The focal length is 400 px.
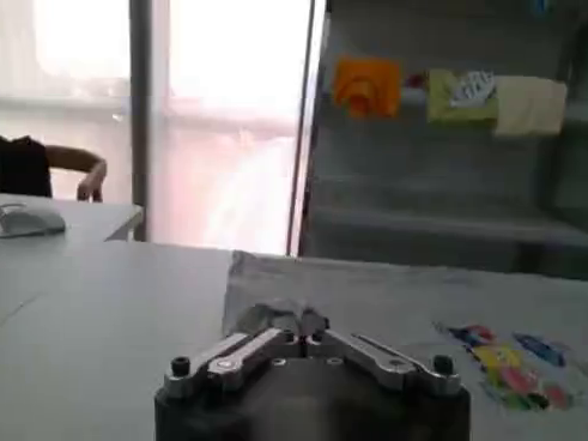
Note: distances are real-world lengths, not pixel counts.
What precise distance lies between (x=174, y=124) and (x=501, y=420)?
1.613 m

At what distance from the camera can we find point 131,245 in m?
0.621

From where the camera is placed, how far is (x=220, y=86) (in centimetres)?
163.1

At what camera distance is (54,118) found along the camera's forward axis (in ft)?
5.525

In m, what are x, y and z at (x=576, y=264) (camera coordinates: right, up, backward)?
(1.116, -0.173, -1.604)

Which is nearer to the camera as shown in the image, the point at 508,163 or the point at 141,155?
the point at 508,163

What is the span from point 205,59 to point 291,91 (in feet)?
1.236

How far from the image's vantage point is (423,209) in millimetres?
1284

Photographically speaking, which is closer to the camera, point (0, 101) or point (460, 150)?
point (460, 150)

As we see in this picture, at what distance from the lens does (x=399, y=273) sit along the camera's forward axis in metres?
0.625

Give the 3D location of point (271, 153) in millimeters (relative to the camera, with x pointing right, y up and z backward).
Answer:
(-100, 285, -1702)

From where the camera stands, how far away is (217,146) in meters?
1.700

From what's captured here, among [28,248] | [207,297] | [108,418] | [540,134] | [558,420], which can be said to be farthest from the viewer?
[540,134]

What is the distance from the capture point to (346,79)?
1066mm

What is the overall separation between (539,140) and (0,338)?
171.0 cm

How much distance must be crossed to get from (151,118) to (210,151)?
11.30 inches

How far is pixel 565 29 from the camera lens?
141.8 centimetres

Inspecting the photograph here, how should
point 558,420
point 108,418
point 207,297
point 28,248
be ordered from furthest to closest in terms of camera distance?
point 28,248 → point 207,297 → point 558,420 → point 108,418

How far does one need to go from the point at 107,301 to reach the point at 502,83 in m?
1.117

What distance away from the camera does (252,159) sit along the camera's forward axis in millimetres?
1711

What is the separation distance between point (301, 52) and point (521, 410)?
1.489 meters

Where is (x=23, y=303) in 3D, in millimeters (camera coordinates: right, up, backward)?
(-307, -94, -430)
